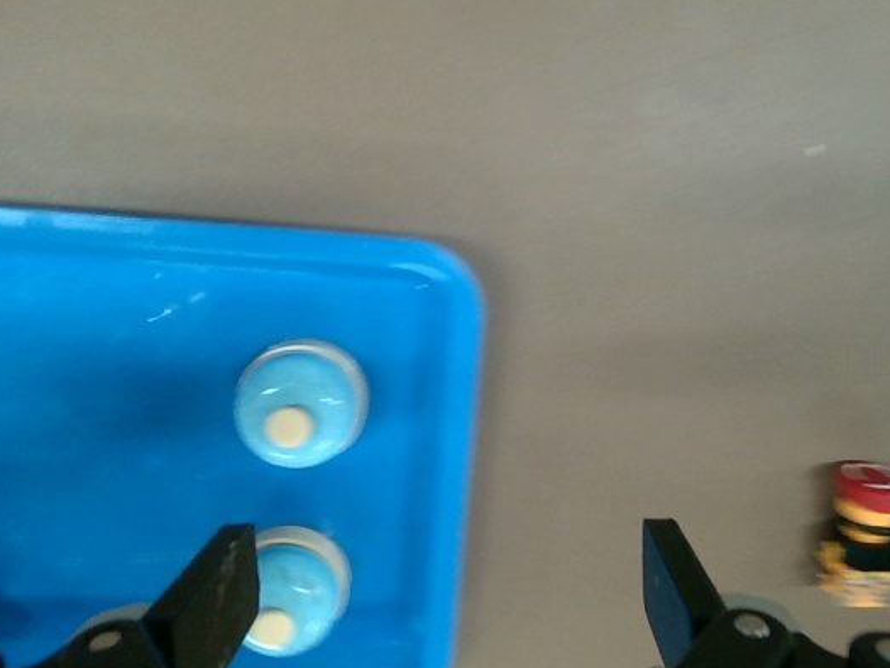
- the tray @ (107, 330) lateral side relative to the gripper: Left
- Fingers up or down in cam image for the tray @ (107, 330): Up
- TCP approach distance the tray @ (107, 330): 0.174 m
